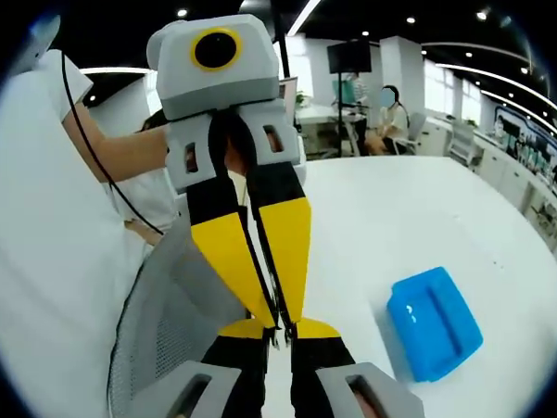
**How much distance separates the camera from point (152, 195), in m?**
Approximately 0.663 meters.

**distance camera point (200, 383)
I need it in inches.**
About 1.6 inches from the camera.

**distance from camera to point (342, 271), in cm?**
About 33.7 centimeters.

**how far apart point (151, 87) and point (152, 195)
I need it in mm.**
I'd say 4321 millimeters.

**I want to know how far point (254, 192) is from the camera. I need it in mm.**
Roughly 89 millimeters.

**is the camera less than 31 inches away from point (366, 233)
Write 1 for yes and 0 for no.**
1

